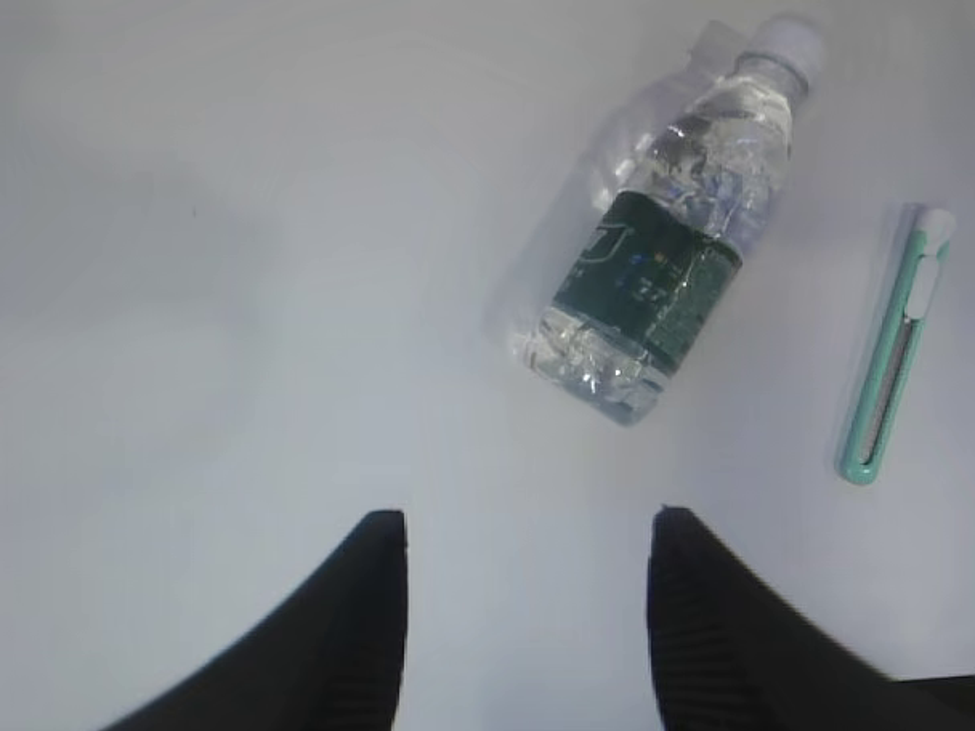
What is the depth gap between the gripper fingertips and the bottle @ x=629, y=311, along the approach direction only in inches? Round it. 7 in.
